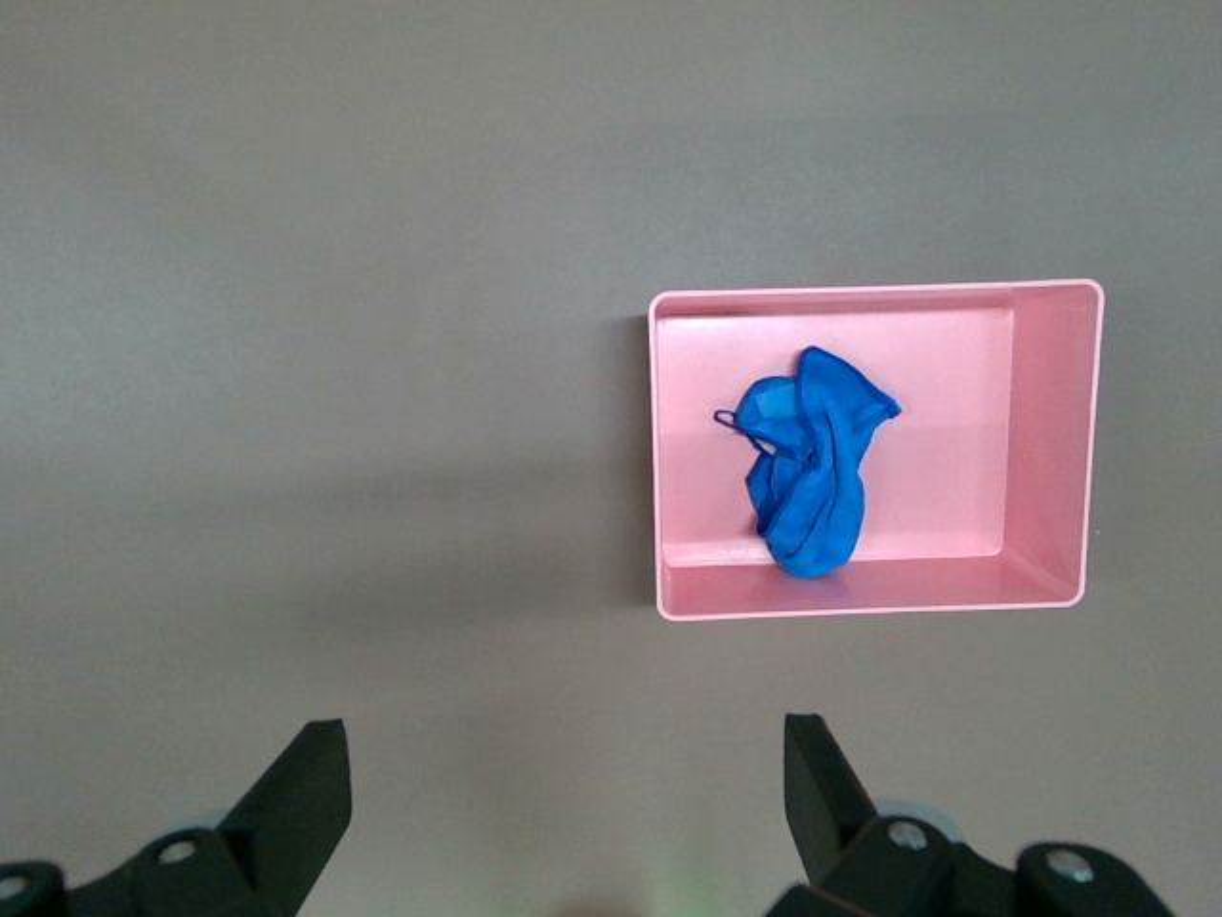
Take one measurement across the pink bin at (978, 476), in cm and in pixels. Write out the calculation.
Physical size ≈ 33.3 cm
Edge pixels: (653, 456), (1090, 443)
Size in the image = √((1090 − 653)² + (456 − 443)²) = 437 px
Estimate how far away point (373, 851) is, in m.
0.699
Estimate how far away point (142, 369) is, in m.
0.622
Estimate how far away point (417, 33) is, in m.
0.574
